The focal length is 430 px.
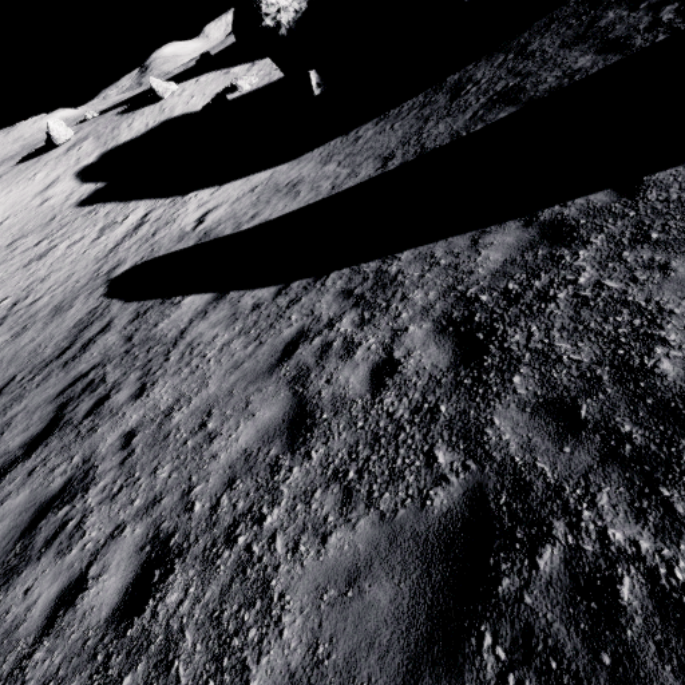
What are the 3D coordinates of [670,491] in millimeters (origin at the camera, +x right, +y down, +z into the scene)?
(2024, 911, 2846)

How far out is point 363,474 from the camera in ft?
13.4

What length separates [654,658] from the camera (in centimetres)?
231

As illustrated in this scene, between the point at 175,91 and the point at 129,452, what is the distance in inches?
1350

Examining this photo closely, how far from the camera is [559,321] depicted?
4454mm

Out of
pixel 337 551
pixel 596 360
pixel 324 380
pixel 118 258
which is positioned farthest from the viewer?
pixel 118 258

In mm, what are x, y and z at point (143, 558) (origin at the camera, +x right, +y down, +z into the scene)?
(-2051, 2205, 4443)

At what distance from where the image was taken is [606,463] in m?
3.16

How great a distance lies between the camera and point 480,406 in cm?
411

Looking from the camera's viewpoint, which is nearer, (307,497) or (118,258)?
(307,497)

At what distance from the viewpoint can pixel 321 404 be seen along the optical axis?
5.18m

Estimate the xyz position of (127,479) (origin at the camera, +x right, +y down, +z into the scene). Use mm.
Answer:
(-2865, 1808, 5666)

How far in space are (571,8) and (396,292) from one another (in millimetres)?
13453

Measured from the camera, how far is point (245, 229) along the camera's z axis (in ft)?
43.3

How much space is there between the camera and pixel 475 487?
3.48m

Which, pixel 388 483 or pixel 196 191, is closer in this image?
pixel 388 483

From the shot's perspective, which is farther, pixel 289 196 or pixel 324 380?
pixel 289 196

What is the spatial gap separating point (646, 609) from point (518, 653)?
0.72 metres

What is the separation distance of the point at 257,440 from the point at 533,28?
1624cm

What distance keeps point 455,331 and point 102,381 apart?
23.9 ft

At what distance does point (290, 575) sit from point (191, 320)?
6873 millimetres

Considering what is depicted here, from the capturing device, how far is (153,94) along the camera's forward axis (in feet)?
110

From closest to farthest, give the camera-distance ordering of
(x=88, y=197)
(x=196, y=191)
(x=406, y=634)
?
(x=406, y=634), (x=196, y=191), (x=88, y=197)
